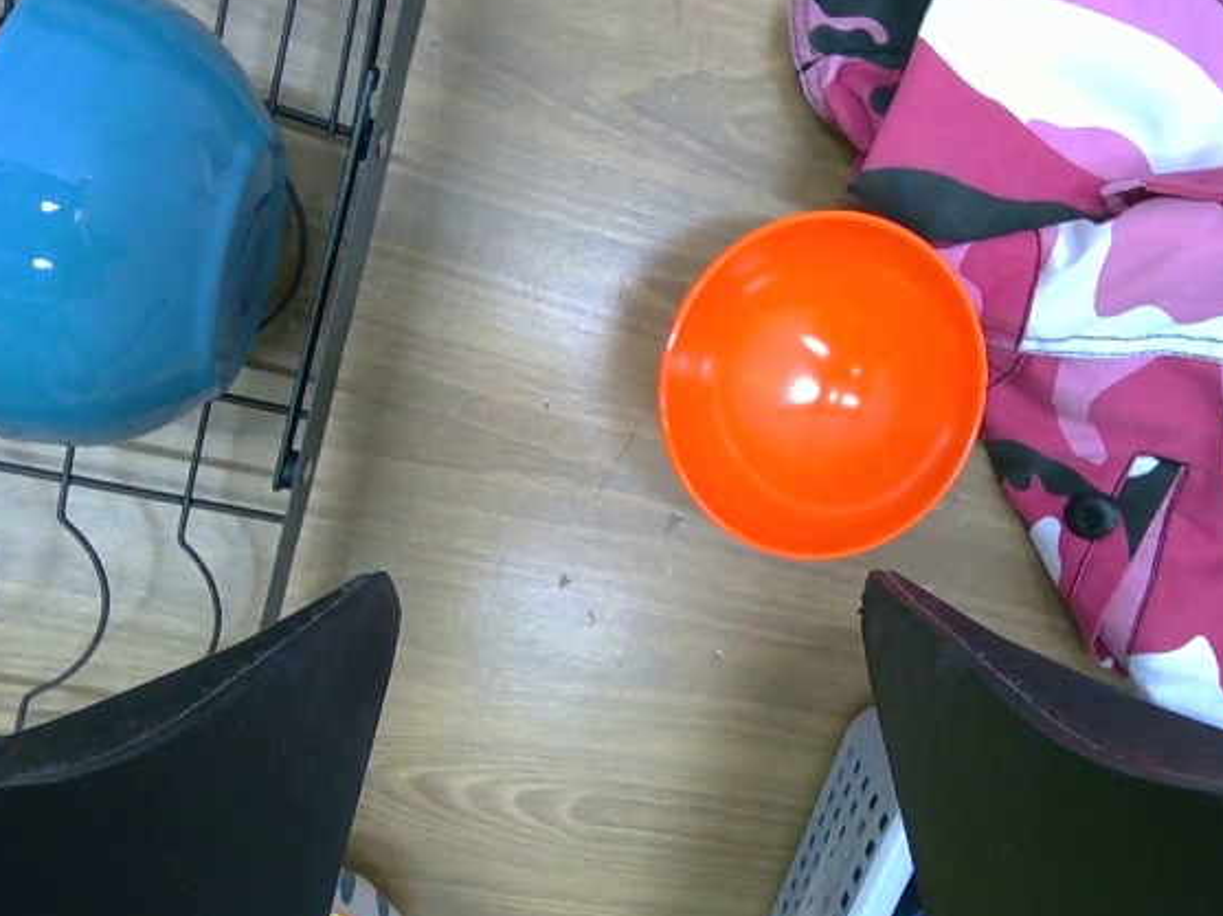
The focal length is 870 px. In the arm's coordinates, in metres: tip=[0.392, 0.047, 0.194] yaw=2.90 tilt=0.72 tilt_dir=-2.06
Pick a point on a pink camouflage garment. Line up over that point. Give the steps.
Pink camouflage garment: pixel (1116, 132)
Where the gripper would land: (541, 451)
Error right in the picture ≈ 0.189 m
Error up in the picture ≈ 0.107 m
Picture right, in the arm's axes = (cos(yaw), sin(yaw)) = (cos(2.90), sin(2.90)) = (-0.971, 0.239)
Picture up, in the arm's axes = (-sin(yaw), cos(yaw)) = (-0.239, -0.971)
Move = error right × picture right + error up × picture up = 0.189 × (-0.971, 0.239) + 0.107 × (-0.239, -0.971) = (-0.209, -0.059) m
Goal = tip + move = (0.392, 0.047) + (-0.209, -0.059) = (0.183, -0.012) m
Length of the move = √((-0.209)² + (-0.059)²) = 0.217 m
Lined up before moving (within 0.02 m)? 0.217 ≥ 0.02, so no
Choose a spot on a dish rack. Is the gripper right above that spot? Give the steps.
Dish rack: pixel (86, 541)
Where the gripper would land: (541, 451)
Error right in the picture ≈ -0.156 m
Error up in the picture ≈ -0.025 m
Picture right, in the arm's axes = (cos(yaw), sin(yaw)) = (cos(2.90), sin(2.90)) = (-0.971, 0.239)
Picture up, in the arm's axes = (-sin(yaw), cos(yaw)) = (-0.239, -0.971)
Move = error right × picture right + error up × picture up = -0.156 × (-0.971, 0.239) + (-0.025) × (-0.239, -0.971) = (0.157, -0.013) m
Goal = tip + move = (0.392, 0.047) + (0.157, -0.013) = (0.549, 0.034) m
Length of the move = √(0.157² + (-0.013)²) = 0.158 m
Lined up (within 0.02 m)? 0.158 ≥ 0.02, so no
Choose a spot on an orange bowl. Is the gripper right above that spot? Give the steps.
Orange bowl: pixel (822, 376)
Where the gripper would land: (541, 451)
Error right in the picture ≈ 0.097 m
Error up in the picture ≈ 0.027 m
Picture right, in the arm's axes = (cos(yaw), sin(yaw)) = (cos(2.90), sin(2.90)) = (-0.971, 0.239)
Picture up, in the arm's axes = (-sin(yaw), cos(yaw)) = (-0.239, -0.971)
Move = error right × picture right + error up × picture up = 0.097 × (-0.971, 0.239) + 0.027 × (-0.239, -0.971) = (-0.101, -0.003) m
Goal = tip + move = (0.392, 0.047) + (-0.101, -0.003) = (0.291, 0.044) m
Length of the move = √((-0.101)² + (-0.003)²) = 0.101 m
Lined up (within 0.02 m)? 0.101 ≥ 0.02, so no
